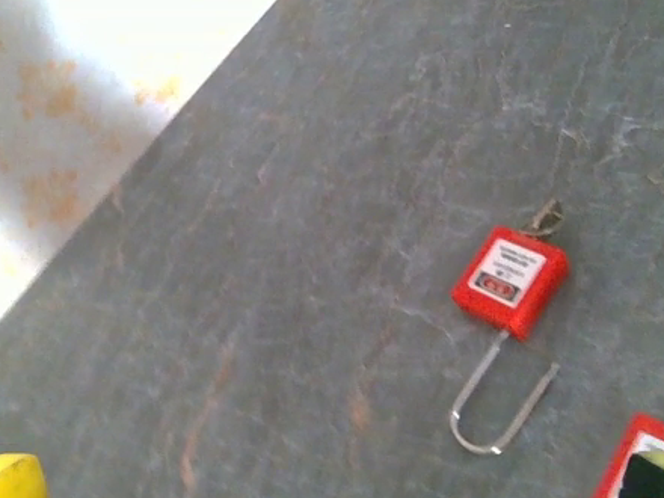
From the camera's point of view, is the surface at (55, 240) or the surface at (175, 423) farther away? the surface at (55, 240)
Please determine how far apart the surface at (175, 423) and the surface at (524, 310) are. 22.2cm
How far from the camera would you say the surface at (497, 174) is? 35.1cm
